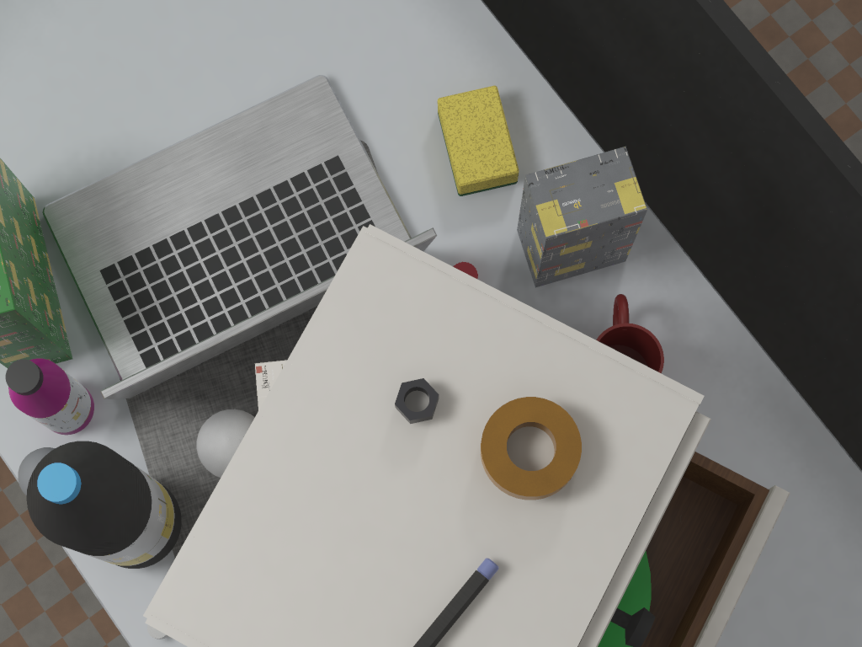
Prompt: Which has more distance from the camera: the nut at <410, 388> or the bottle at <103, 505>?
Response: the bottle

Prompt: what depth is the spot at <203, 138> at
(in metres)
Response: 1.57 metres

Prompt: distance from camera to the spot at <94, 372> in metres?
Response: 1.53 metres

Prompt: Can you tell me whether the spot at <55, 473> or the spot at <263, 140> is closer to the camera?
Response: the spot at <55, 473>

Prompt: I'm trying to figure out how much farther back the spot at <139, 344> is than the spot at <401, 409>. Any idea in metres?
Response: 0.51 metres

